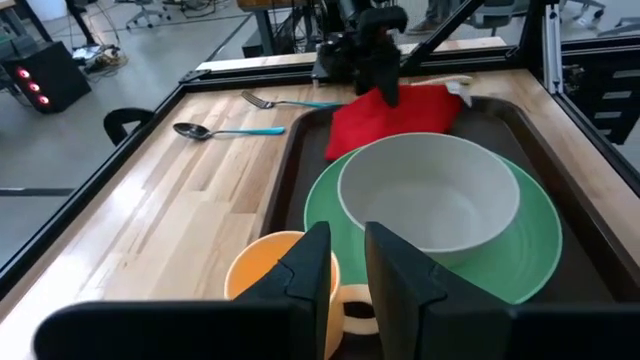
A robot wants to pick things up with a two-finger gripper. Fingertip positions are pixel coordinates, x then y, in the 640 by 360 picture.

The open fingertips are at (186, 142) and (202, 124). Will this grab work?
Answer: Yes

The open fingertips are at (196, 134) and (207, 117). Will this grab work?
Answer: No

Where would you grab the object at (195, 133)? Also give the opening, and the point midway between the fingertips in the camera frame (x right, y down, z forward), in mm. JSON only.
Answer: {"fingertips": [[178, 145], [199, 122]], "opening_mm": 73, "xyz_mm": [-240, -90, 585]}

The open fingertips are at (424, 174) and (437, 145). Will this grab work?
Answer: Yes

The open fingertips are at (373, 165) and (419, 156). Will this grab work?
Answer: No

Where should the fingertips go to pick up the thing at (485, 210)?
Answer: [[318, 221], [383, 206]]

